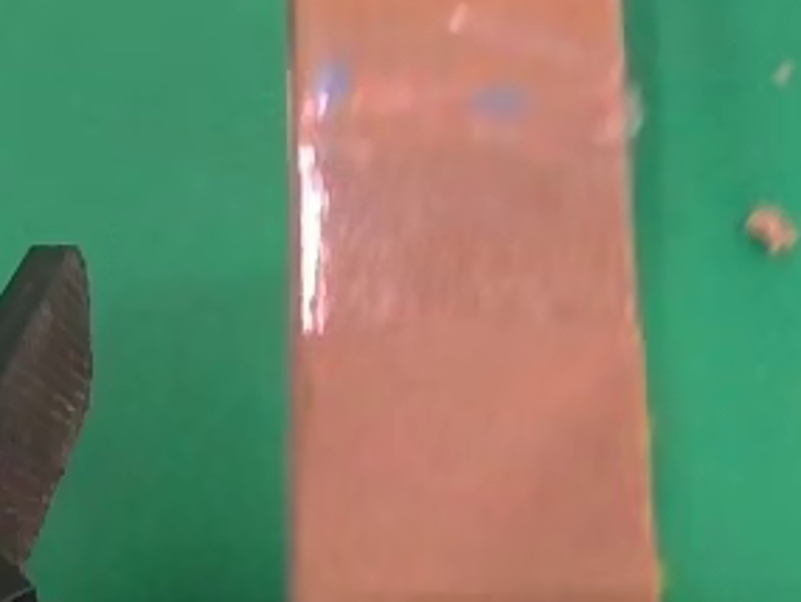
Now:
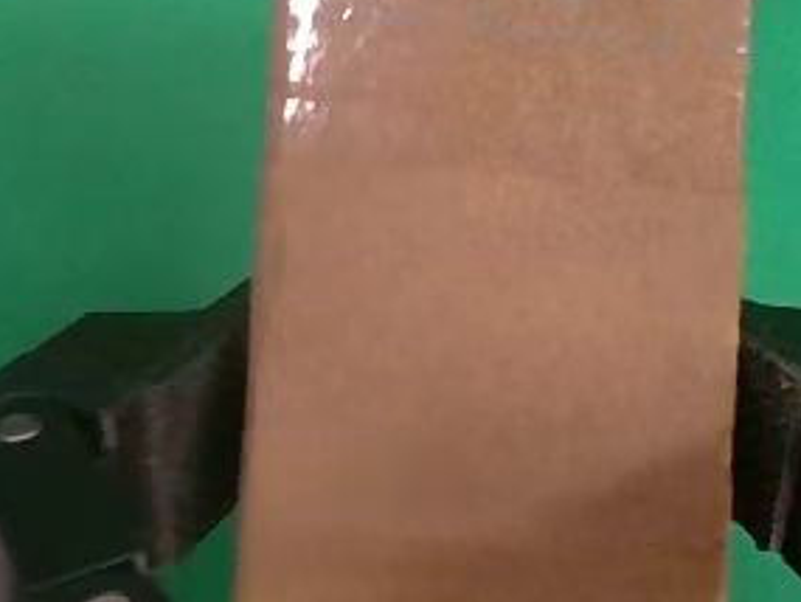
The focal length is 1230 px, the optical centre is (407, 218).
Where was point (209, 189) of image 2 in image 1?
[199, 450]
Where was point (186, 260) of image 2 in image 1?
[191, 520]
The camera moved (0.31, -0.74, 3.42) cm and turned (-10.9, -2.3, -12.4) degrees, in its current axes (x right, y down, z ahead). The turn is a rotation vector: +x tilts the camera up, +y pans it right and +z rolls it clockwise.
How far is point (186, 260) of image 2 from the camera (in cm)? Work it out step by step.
In image 1: (191, 520)
Lens distortion: small
With the camera's turn undone = (191, 520) rotated by (10.9, 2.3, 12.4) degrees = (213, 235)
Shift in x = 213 - 186 = 27 px
Pixels from centre = 213 - 407 = -194 px
Depth = (focal length * move right - pixels from centre * move ahead) / shift = (1230 * 0.31 - (-194) * 3.42) / 27 = (381.3 - (-663.48)) / 27 = 1044.78 / 27 = 38.7 cm
